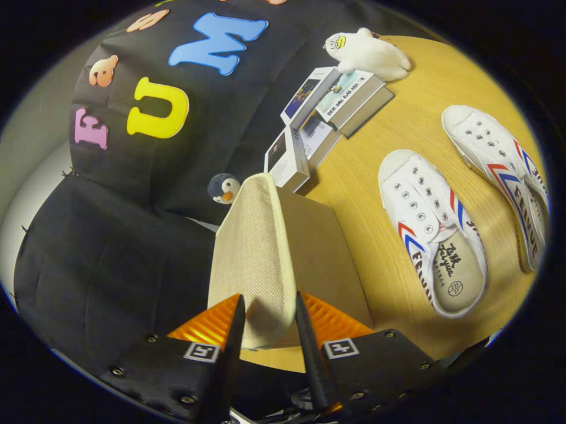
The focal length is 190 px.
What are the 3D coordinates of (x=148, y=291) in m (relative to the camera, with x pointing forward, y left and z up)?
(0.657, 0.613, -0.419)

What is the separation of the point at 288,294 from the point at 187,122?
892 millimetres

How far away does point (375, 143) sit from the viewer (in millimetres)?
321

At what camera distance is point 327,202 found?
405 mm

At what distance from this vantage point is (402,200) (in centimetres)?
19.5

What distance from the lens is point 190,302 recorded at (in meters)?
0.76

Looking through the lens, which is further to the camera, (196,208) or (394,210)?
(196,208)

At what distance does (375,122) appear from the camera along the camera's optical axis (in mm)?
326

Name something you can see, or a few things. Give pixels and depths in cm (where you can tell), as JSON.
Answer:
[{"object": "small penguin toy", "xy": [223, 188], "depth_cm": 55.1}, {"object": "white plush toy", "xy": [368, 54]}, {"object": "wooden table", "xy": [403, 129], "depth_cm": 26.0}, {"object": "beige box lid", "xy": [253, 253]}]

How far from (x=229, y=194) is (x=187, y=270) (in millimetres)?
610

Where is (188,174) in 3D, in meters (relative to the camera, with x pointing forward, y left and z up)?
(0.921, 0.492, 0.237)

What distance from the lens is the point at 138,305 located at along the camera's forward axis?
1.895 ft

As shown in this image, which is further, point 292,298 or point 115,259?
point 115,259

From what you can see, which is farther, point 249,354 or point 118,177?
point 118,177

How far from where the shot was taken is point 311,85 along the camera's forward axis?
0.43 meters

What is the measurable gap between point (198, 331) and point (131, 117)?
3.403ft

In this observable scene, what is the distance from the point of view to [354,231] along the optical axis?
1.027 feet

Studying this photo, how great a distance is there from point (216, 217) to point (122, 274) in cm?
71.2
